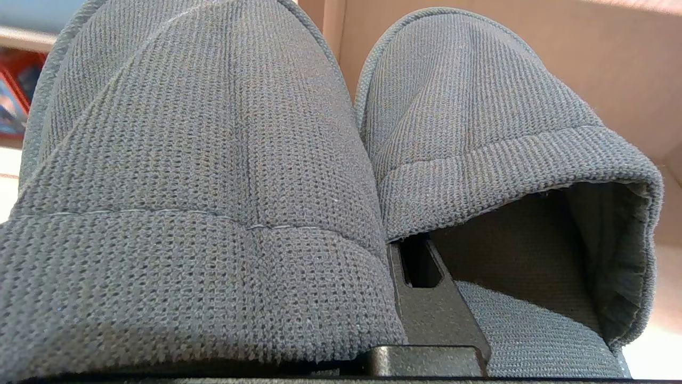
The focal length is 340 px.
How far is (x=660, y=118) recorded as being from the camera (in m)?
1.07

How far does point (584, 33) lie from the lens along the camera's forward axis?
912 millimetres

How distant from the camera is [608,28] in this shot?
2.935 ft

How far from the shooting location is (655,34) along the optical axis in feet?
2.92

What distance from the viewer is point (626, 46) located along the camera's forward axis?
0.92m

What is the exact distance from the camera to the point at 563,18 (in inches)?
35.10

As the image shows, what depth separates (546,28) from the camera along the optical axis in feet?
3.00

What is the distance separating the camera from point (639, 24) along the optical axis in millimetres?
877

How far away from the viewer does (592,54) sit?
950 millimetres
